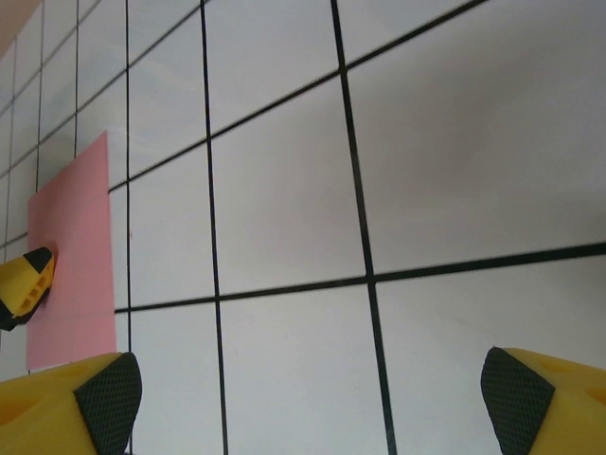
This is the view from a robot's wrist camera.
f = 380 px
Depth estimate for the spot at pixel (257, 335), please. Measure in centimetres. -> The spot at pixel (257, 335) sits about 19.7 centimetres away.
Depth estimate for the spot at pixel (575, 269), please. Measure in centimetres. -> Somewhere near 11.8 centimetres.
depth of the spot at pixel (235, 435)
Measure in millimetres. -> 200 millimetres or so.
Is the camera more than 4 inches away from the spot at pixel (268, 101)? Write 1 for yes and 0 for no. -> 1
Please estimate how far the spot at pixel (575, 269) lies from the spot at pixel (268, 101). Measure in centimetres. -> It comes to 16.2 centimetres.
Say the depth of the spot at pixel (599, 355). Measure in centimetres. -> Somewhere near 11.2 centimetres.
